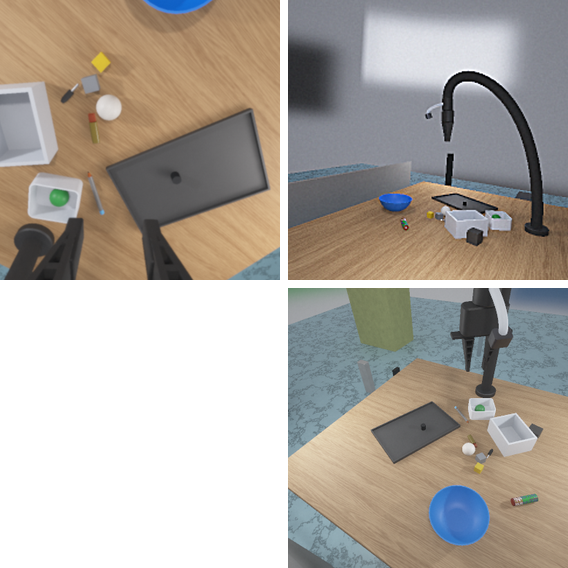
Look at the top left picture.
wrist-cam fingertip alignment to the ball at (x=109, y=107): 13 millimeters to the left, 14 millimeters up
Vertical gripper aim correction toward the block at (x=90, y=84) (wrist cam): up
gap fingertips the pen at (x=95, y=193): 374 millimeters
